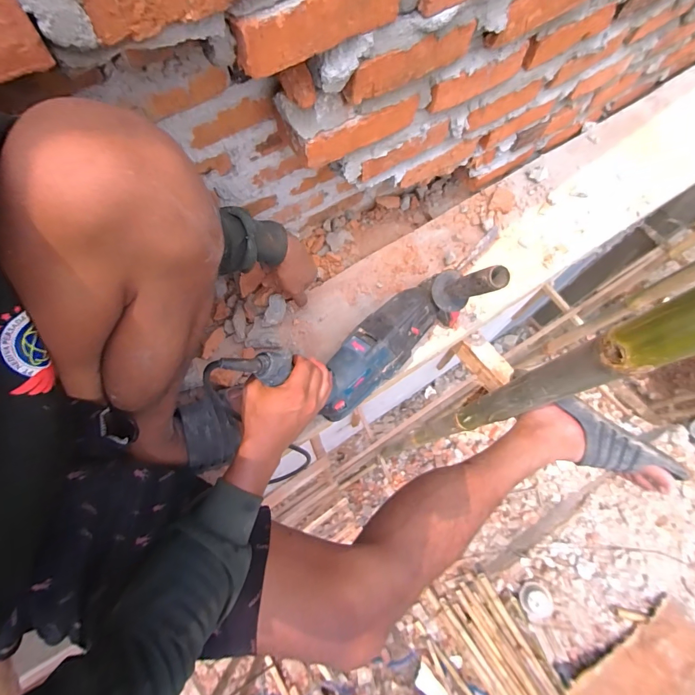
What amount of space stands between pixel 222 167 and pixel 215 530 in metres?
0.462

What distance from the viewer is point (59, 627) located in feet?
1.281

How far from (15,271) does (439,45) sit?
465 millimetres

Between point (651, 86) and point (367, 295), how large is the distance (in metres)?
0.849

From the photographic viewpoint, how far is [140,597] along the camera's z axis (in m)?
0.365

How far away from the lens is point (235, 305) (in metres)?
0.675

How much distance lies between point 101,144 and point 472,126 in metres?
0.558

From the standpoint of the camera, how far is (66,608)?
387 millimetres

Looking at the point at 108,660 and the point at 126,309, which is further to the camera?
the point at 108,660

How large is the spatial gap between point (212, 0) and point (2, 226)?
0.704 ft

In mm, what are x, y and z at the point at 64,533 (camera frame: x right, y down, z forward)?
(-297, 196, 383)

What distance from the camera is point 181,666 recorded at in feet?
1.128

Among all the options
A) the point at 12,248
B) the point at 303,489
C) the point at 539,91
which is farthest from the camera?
the point at 303,489

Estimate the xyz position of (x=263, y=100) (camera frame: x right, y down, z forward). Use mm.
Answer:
(-107, -314, 464)

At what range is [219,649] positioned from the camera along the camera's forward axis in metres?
0.400

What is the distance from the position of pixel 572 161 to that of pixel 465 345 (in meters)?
0.468

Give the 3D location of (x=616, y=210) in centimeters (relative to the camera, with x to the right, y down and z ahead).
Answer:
(54.7, -27.8, 74.2)

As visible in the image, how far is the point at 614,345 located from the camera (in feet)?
1.216

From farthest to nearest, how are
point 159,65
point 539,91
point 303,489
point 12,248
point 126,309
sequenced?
point 303,489 → point 539,91 → point 159,65 → point 126,309 → point 12,248

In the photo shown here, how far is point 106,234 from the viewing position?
0.724ft

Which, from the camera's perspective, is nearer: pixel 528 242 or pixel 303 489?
pixel 528 242

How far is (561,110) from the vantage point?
704mm

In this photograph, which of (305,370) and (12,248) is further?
(305,370)
